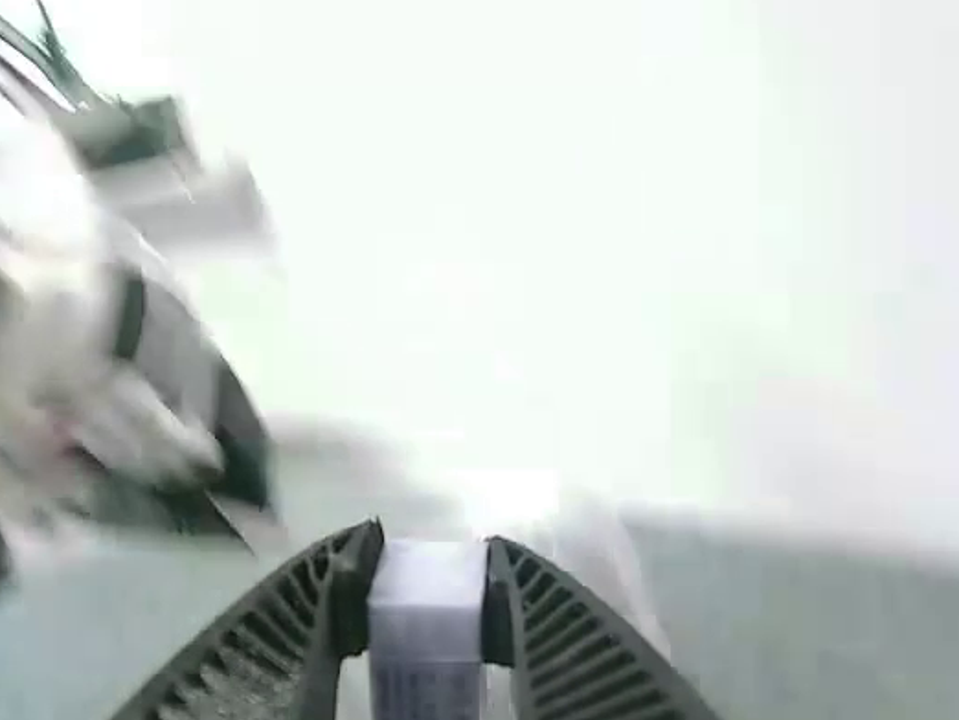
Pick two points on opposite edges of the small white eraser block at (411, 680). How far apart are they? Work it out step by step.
Physical size ~ 1.7 cm
Endpoints: (370, 680), (485, 680)
Size in pixels = 485 - 370 = 115 px
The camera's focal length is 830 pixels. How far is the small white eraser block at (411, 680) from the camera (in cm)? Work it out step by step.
Distance from the camera = focal length * physical size / size in pixels = 830 * 1.7 / 115 = 12.3 cm
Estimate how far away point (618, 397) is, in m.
0.573
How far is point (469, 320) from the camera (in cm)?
61.9
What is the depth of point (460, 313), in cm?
62.1
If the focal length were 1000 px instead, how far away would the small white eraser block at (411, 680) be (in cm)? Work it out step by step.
Distance from the camera = focal length * physical size / size in pixels = 1000 * 1.7 / 115 = 14.8 cm
